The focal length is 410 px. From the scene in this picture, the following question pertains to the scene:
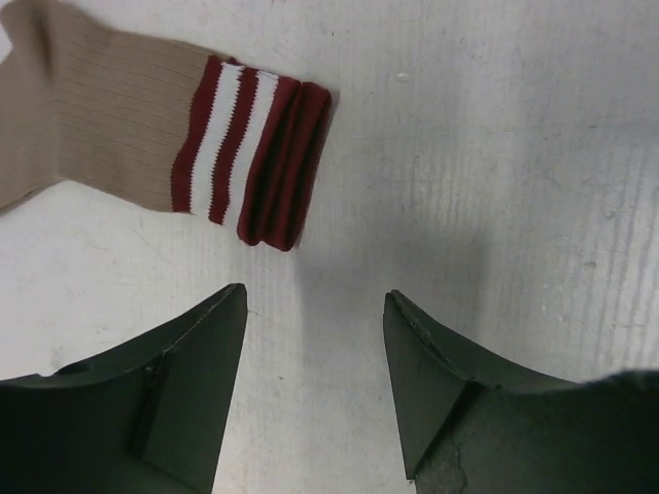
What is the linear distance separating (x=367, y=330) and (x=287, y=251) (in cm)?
4.9

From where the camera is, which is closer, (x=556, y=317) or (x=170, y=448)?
(x=170, y=448)

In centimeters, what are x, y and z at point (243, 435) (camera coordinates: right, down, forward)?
(-4.3, 9.5, 20.8)

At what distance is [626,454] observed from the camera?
35 millimetres

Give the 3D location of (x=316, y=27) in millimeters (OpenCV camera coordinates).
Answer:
(-4, -92, 164)

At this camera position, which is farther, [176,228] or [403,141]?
[176,228]

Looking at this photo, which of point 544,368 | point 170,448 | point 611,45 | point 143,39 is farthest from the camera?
point 143,39

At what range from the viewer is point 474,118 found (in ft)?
0.476

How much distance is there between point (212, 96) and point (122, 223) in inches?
3.69

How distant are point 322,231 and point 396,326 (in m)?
0.065

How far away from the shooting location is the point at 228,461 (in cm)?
21.5

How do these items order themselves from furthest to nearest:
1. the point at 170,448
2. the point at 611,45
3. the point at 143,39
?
the point at 143,39 > the point at 611,45 > the point at 170,448

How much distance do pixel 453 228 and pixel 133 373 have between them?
12.0 centimetres

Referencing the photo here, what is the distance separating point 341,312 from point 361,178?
0.058 m

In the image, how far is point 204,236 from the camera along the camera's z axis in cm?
20.2

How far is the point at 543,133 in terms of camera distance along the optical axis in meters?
0.137

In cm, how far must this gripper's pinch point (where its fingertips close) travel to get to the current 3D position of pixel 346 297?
2.9

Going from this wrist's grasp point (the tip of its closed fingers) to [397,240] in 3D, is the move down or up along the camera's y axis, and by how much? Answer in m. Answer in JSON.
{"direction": "up", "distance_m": 0.022}

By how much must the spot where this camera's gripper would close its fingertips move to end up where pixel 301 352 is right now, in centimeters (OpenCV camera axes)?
(-0.7, 3.0, 3.8)

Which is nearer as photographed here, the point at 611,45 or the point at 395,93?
the point at 611,45

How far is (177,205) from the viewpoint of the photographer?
0.197 m

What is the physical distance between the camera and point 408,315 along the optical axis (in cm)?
11.4

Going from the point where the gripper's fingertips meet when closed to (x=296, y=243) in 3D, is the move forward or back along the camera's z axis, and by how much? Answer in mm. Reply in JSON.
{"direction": "forward", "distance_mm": 32}

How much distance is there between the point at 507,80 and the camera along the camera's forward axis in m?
0.139

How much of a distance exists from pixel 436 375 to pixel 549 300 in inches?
3.38

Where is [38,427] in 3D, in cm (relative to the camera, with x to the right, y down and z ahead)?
(-3.5, 2.2, 4.9)

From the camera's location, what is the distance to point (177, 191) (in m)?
0.194
